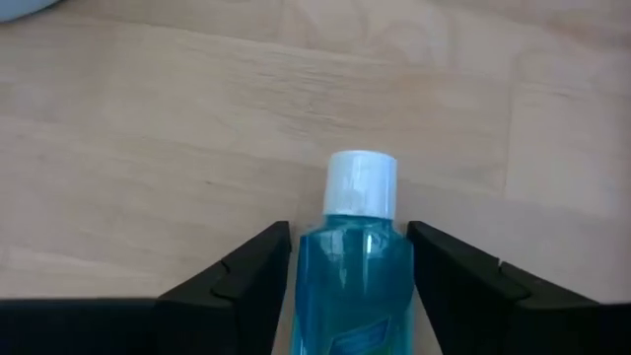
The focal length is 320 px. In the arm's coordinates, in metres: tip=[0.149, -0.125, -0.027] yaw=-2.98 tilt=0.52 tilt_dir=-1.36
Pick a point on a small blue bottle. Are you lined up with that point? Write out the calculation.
Small blue bottle: pixel (352, 246)
Spot straight below the gripper: (348, 232)
Offset right in the picture ≈ 0.000 m
Offset up in the picture ≈ -0.004 m
Picture right, in the arm's axes = (cos(yaw), sin(yaw)) = (cos(-2.98), sin(-2.98)) = (-0.987, -0.161)
Picture up, in the arm's axes = (-sin(yaw), cos(yaw)) = (0.161, -0.987)
Move = offset right · picture right + offset up · picture up = 0.000 · (-0.987, -0.161) + (-0.004) · (0.161, -0.987) = (-0.001, 0.004) m
Goal = tip + move = (0.149, -0.125) + (-0.001, 0.004) = (0.148, -0.121) m
Length of the move = √((-0.001)² + 0.004²) = 0.004 m
Lined up (within 0.02 m)? 0.004 < 0.02, so yes
